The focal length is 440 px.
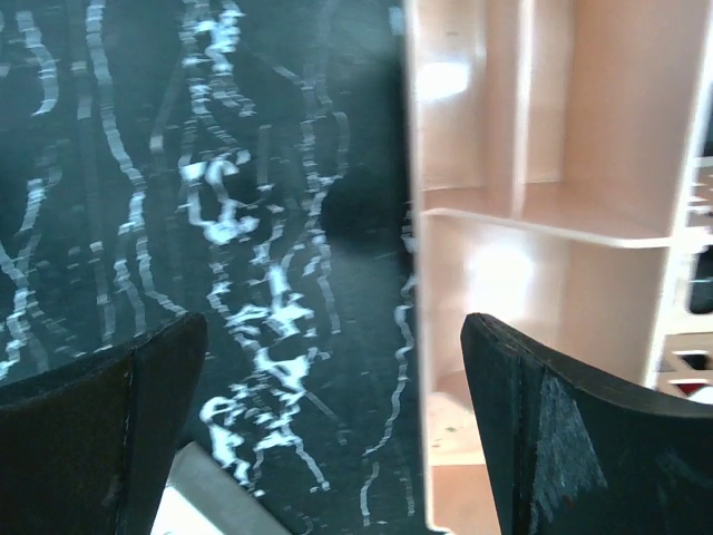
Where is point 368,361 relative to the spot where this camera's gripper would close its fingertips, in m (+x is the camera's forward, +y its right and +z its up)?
(0.082, 0.014, -0.031)

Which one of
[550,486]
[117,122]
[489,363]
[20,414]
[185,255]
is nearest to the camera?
[20,414]

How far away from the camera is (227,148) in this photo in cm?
19.4

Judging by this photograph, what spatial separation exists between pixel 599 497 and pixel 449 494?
185mm

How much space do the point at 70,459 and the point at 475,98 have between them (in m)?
0.178

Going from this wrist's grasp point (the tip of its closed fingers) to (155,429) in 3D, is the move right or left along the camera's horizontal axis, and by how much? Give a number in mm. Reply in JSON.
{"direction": "left", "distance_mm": 42}

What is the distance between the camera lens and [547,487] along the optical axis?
8.8 cm

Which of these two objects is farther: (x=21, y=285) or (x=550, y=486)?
(x=21, y=285)

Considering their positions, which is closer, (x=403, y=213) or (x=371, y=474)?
(x=403, y=213)

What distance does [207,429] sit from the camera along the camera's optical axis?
255mm

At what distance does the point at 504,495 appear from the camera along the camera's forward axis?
0.111 metres

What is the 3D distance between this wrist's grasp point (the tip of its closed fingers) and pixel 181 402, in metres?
0.053

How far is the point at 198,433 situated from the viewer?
25.6 cm

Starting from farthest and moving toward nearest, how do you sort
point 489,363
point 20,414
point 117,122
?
point 117,122
point 489,363
point 20,414

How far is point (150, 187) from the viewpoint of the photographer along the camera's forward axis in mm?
203

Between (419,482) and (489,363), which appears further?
(419,482)

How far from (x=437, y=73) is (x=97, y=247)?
180 millimetres

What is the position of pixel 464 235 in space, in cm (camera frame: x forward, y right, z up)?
(20.2, 4.9, 1.7)

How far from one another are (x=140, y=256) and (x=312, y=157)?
10.0cm

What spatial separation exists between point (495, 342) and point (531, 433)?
2.7 centimetres

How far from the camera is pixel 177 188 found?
0.664 feet

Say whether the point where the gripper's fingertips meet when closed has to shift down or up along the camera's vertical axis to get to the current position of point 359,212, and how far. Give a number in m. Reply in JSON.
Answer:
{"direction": "up", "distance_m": 0.044}

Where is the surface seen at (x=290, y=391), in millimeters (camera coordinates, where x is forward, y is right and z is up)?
(242, -37, -66)

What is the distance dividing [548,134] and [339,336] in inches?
5.33

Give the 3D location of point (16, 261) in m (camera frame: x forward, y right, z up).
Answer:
(0.221, -0.174, 0.005)

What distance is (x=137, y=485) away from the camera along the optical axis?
0.099 meters

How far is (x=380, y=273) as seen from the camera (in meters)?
0.213
